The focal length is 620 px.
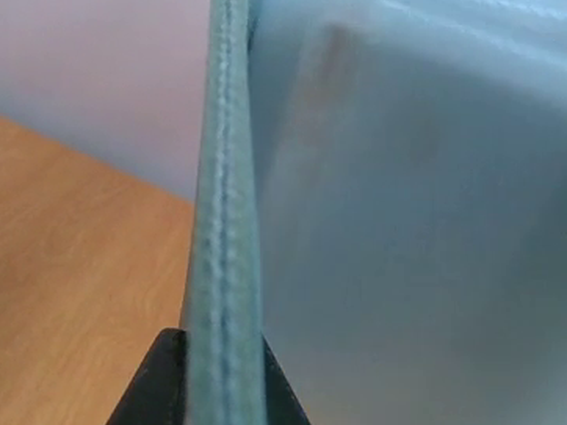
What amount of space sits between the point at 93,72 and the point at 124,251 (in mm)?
264

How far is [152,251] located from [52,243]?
0.366 feet

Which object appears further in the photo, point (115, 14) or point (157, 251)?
point (115, 14)

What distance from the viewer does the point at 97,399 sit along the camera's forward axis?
49.9 cm

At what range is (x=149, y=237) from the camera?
2.300ft

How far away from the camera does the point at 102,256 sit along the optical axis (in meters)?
0.643

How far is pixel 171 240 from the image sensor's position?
0.715 m

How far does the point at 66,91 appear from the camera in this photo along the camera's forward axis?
79.4 cm

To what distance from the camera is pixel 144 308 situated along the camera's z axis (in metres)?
0.607

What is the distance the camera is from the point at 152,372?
3.09 inches

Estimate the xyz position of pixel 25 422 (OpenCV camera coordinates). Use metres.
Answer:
(-0.193, 0.158, 0.456)

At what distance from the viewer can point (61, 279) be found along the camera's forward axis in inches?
23.26

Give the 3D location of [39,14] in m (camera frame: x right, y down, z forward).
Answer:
(-0.322, -0.260, 0.758)

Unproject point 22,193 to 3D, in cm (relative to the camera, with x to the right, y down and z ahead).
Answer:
(-29.9, -2.0, 67.5)

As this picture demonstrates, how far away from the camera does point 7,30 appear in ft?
2.540

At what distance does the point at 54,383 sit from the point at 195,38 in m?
0.437

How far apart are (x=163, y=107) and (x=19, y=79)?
21.5 centimetres

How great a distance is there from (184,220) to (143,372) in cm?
68.8

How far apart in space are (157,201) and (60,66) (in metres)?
0.229
